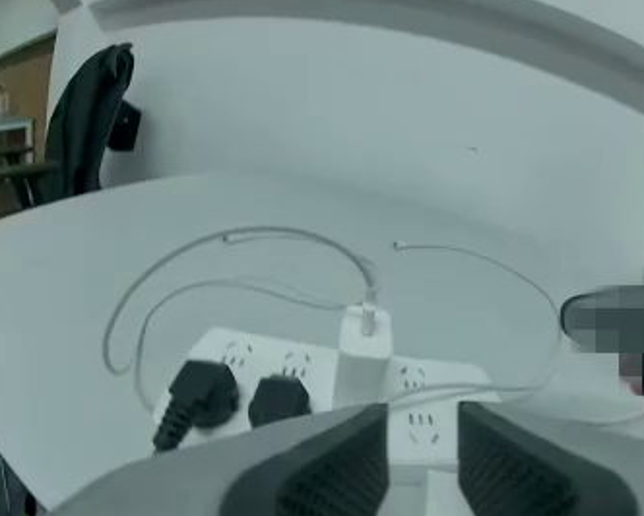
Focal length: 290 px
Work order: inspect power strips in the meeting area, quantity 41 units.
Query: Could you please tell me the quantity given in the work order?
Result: The work order gives a quantity of 41 units.
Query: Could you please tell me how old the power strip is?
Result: Can't tell from the photo.
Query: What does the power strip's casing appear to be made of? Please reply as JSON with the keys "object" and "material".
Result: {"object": "power strip casing", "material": "plastic"}
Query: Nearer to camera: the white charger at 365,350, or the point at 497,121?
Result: It looks like the white charger at 365,350 is nearer.
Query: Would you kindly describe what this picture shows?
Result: A gripper is held over a white power strip with black plugs and a white charger plugged in, with thin cables lying on a white table and a dark item of clothing or chair in the background.
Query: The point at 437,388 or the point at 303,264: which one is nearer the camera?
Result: I'd say the point at 437,388.
